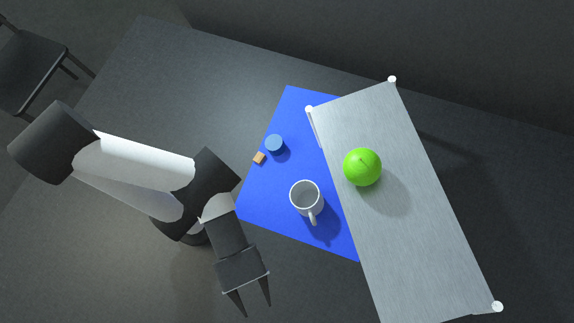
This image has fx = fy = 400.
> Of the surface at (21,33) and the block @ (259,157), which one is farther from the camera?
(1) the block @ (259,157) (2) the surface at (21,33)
2
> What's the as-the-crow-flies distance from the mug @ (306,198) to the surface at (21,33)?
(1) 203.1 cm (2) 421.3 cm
1
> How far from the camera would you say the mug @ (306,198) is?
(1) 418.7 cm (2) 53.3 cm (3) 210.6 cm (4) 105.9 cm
4
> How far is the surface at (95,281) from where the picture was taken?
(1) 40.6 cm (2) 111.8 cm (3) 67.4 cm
2
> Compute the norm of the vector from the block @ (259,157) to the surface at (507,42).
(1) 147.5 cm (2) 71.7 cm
2
